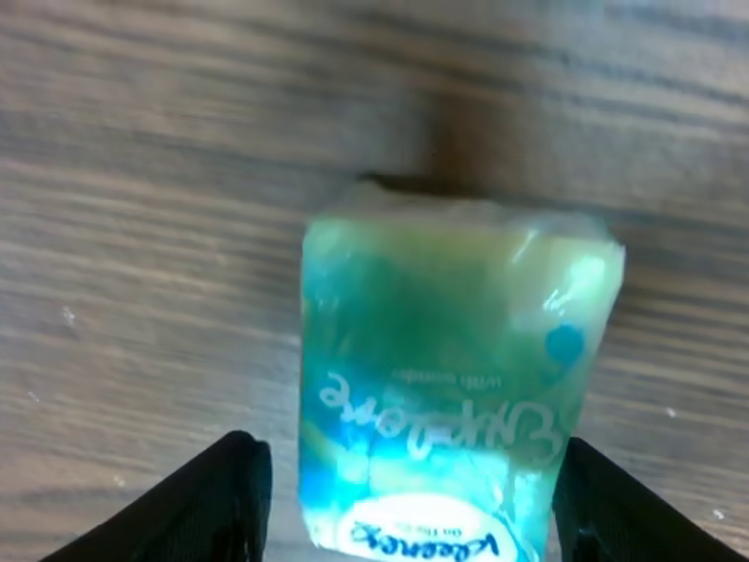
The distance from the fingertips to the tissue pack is 0.028 metres.
